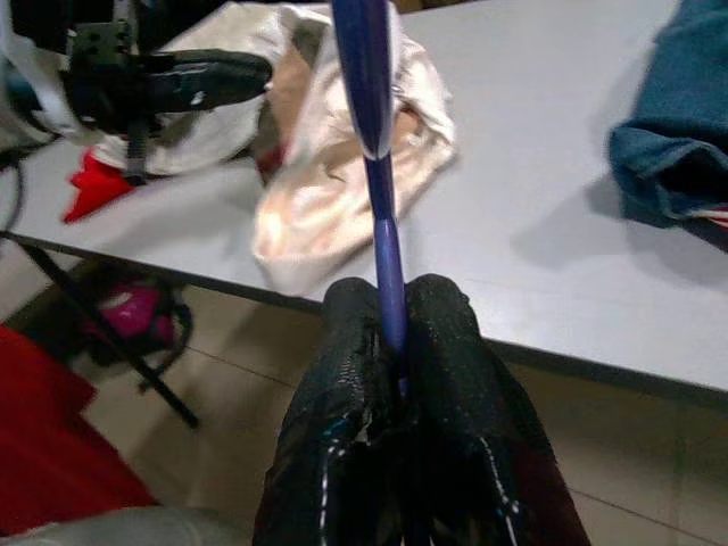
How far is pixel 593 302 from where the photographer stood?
246 millimetres

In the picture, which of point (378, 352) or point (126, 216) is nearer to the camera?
point (378, 352)

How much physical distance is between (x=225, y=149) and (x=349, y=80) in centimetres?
47.8

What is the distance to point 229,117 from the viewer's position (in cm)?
49.8

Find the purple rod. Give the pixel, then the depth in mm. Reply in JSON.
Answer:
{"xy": [382, 172], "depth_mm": 88}

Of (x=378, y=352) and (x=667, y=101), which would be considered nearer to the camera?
(x=378, y=352)

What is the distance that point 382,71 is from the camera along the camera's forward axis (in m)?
0.075

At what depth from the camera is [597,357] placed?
0.728 feet

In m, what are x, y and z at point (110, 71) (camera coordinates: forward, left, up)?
(0.278, 0.157, 0.121)

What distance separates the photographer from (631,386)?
22.1 cm

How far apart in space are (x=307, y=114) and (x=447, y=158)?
128 mm

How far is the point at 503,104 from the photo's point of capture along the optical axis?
45.3 cm

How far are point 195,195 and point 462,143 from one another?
0.933 ft

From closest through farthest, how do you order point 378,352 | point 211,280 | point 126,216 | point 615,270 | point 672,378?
1. point 378,352
2. point 672,378
3. point 615,270
4. point 211,280
5. point 126,216

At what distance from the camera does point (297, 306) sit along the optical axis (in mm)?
322

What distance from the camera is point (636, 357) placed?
21.6 centimetres

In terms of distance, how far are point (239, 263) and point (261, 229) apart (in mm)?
41

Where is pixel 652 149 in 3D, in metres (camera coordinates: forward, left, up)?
(0.230, -0.145, 0.060)
